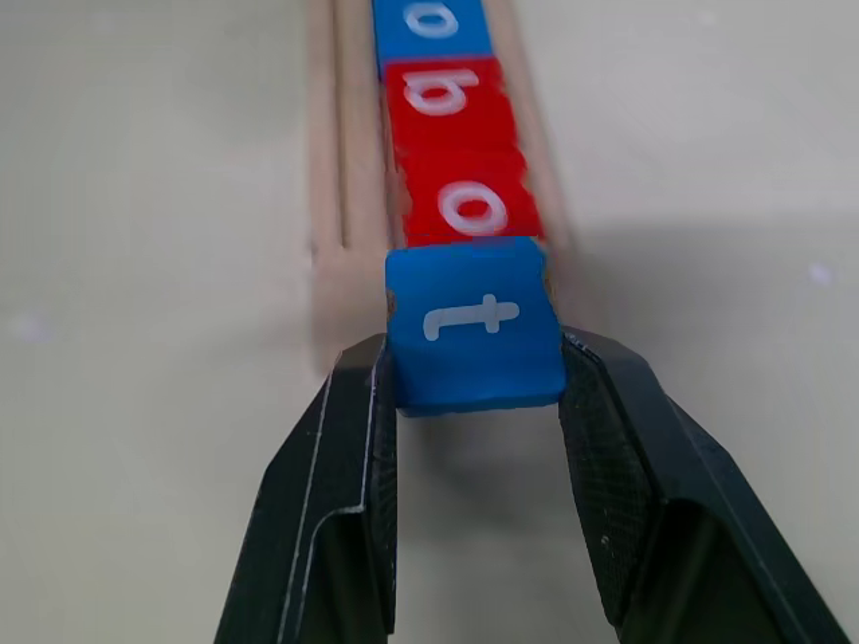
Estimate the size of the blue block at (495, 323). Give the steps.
True size: about 3.0 cm
Edges: (387, 334), (556, 318)
Size in pixels = sqrt((556 - 387)^2 + (334 - 318)^2) = 170 px
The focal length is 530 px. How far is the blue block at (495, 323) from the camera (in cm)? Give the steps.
Distance from the camera = focal length * true size / size in pixels = 530 * 3.0 / 170 = 9.4 cm
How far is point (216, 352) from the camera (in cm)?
11.2
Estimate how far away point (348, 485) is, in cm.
6.2
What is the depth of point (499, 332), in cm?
9.3
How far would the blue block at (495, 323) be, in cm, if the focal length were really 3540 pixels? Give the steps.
Distance from the camera = focal length * true size / size in pixels = 3540 * 3.0 / 170 = 62.5 cm
